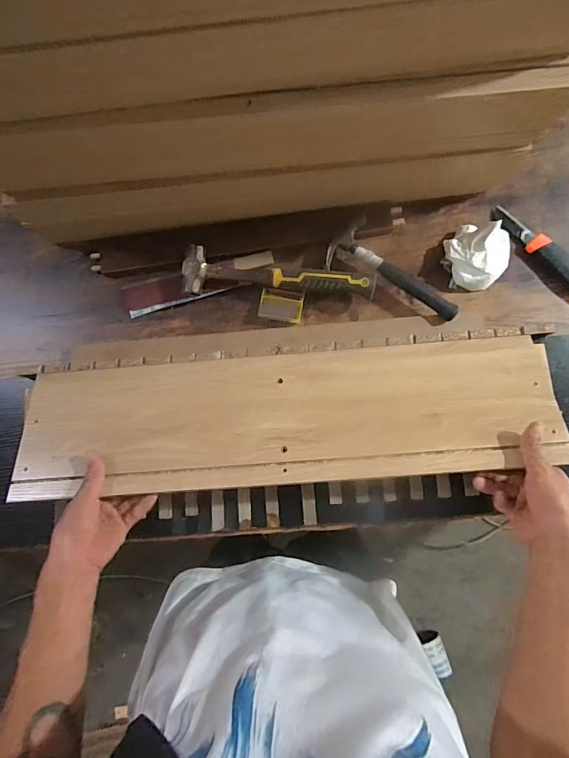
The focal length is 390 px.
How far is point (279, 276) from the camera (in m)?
0.551
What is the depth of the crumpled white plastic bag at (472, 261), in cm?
57.1
